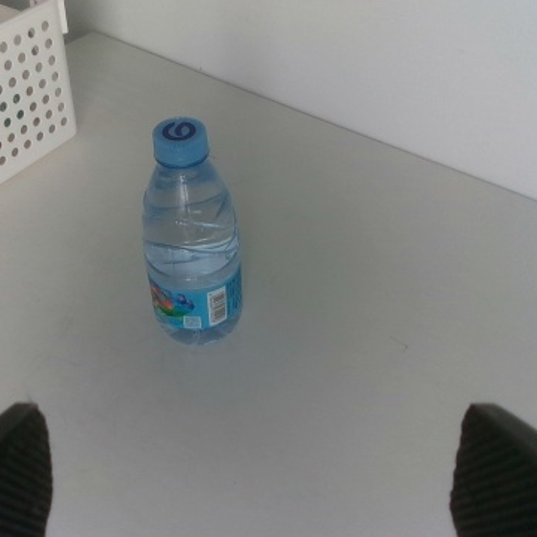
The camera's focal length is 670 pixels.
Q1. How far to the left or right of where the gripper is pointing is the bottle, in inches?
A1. left by 1.0in

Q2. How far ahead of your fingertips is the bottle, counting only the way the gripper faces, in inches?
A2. ~11.6in

